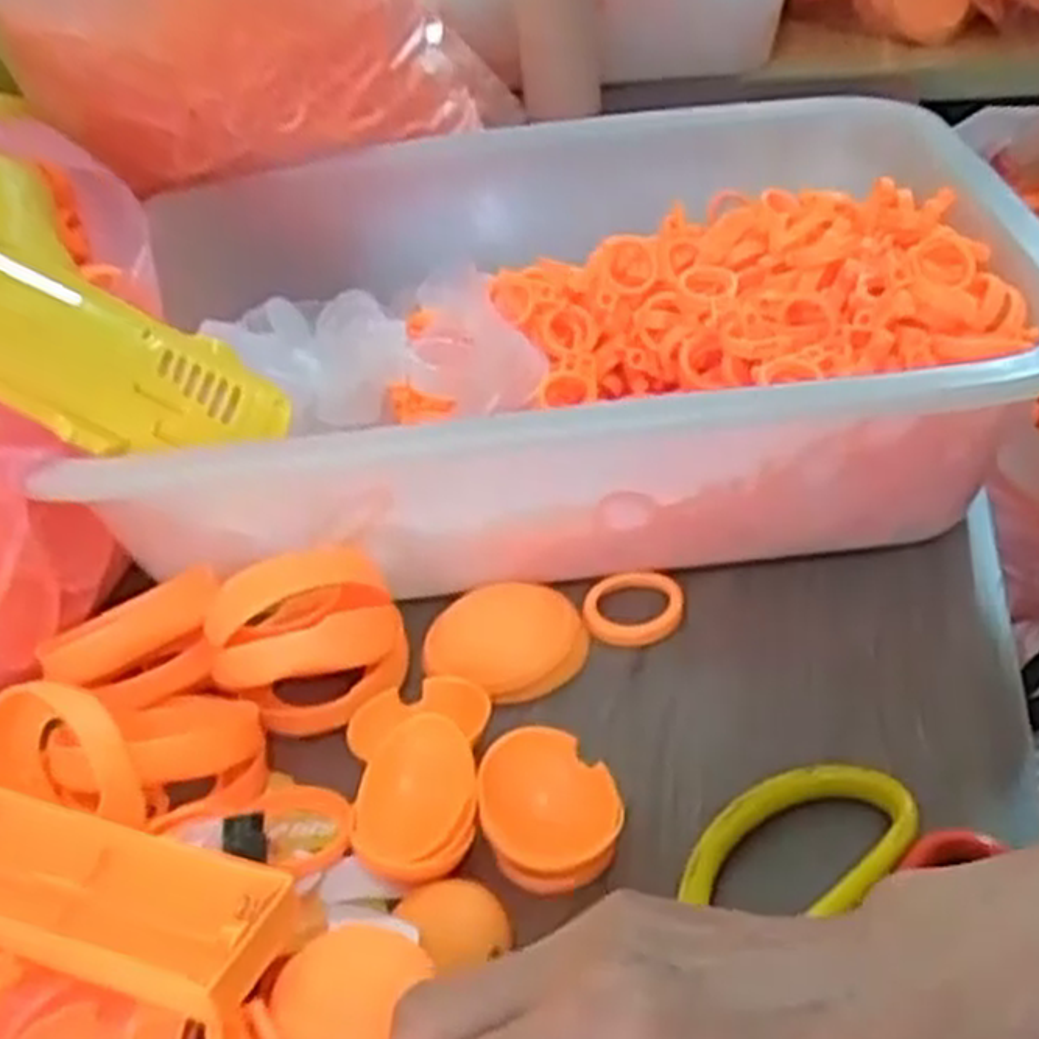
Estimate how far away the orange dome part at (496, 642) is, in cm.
41.6
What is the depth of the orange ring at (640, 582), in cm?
43.0
